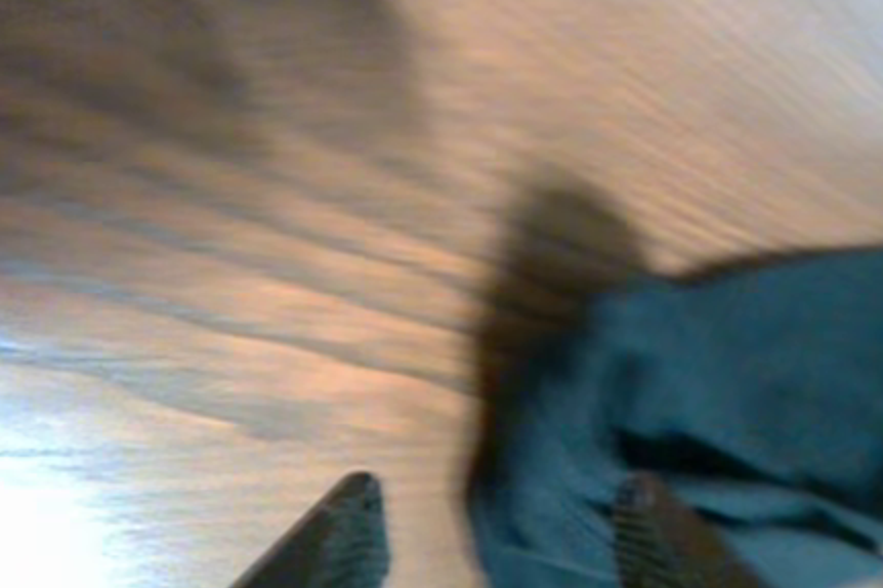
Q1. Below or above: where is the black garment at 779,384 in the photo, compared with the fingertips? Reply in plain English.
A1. The black garment at 779,384 appears above the fingertips in the photo.

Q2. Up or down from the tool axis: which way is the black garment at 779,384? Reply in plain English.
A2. To aim directly at the black garment at 779,384, the end effector must shift, in its own frame, down.

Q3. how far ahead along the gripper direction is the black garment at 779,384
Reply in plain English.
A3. In the pointing direction, the distance still to close between the jaws and the black garment at 779,384 is 18.7 cm.

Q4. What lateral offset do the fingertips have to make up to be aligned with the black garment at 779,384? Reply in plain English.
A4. Laterally, the black garment at 779,384 lies away from the gripper tips by 13.1 cm right.

